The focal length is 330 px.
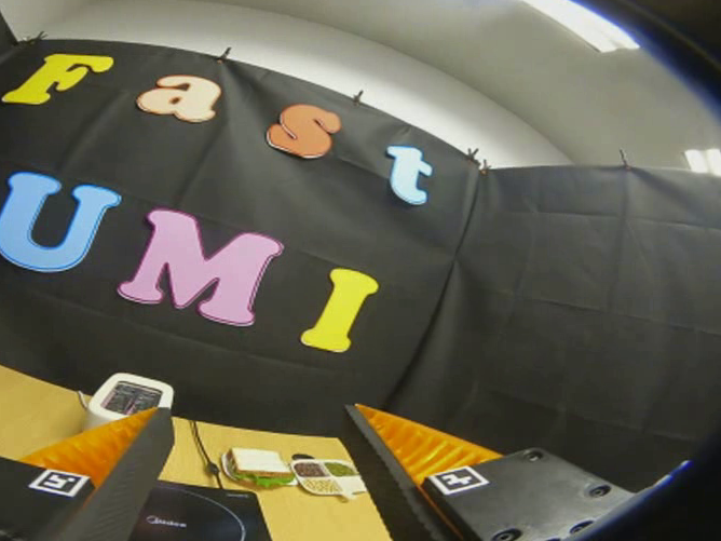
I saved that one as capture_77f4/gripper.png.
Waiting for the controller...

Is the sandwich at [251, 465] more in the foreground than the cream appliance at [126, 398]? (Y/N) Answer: N
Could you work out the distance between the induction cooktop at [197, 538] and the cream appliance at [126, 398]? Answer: Somewhere around 316 millimeters.
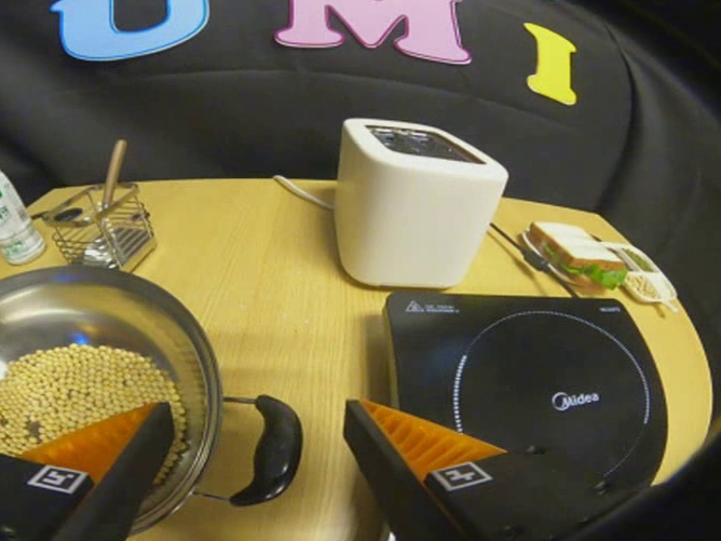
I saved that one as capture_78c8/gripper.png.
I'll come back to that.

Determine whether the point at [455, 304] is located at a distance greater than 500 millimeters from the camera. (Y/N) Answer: N
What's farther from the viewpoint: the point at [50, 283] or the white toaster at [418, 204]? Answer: I think the white toaster at [418, 204].
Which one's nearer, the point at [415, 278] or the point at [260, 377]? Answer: Going with the point at [260, 377].
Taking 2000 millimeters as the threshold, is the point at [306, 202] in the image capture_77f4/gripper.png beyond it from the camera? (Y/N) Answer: N
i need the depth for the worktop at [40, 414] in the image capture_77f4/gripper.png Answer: The worktop at [40, 414] in the image capture_77f4/gripper.png sits about 342 millimeters away.
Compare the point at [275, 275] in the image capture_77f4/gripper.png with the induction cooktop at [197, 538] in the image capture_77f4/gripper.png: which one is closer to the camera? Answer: The induction cooktop at [197, 538] in the image capture_77f4/gripper.png.
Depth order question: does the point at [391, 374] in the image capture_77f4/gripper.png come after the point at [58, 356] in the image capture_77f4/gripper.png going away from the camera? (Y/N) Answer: Y
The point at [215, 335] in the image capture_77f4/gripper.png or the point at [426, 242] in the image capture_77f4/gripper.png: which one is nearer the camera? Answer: The point at [215, 335] in the image capture_77f4/gripper.png, it seems.
